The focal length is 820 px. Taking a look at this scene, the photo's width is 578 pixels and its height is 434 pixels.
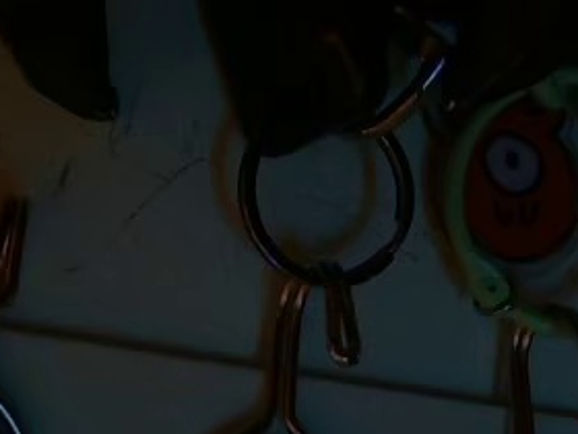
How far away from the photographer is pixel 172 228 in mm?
117

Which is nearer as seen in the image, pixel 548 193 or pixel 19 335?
pixel 19 335

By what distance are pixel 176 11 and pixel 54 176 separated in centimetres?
3.0

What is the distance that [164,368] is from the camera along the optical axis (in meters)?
0.115

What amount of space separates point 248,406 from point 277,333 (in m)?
0.011

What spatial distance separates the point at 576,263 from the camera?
0.486ft

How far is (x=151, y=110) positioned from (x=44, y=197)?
20 mm

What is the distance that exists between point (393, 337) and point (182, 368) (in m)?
0.035

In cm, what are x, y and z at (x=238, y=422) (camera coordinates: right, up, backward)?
(-0.7, -3.0, -11.9)

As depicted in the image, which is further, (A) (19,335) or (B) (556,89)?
(B) (556,89)

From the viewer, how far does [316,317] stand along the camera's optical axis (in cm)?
12.5

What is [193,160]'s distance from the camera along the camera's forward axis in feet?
0.389

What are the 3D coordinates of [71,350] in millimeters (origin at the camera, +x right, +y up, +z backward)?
(-30, -18, -110)

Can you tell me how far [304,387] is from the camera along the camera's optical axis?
0.406 ft

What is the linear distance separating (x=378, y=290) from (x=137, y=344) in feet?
0.129

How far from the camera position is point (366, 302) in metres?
0.129

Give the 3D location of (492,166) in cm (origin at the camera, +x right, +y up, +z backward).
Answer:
(3.4, 0.8, -14.1)

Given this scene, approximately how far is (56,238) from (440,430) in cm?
6.7

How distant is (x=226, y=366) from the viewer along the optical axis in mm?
119

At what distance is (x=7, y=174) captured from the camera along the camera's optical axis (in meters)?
0.108
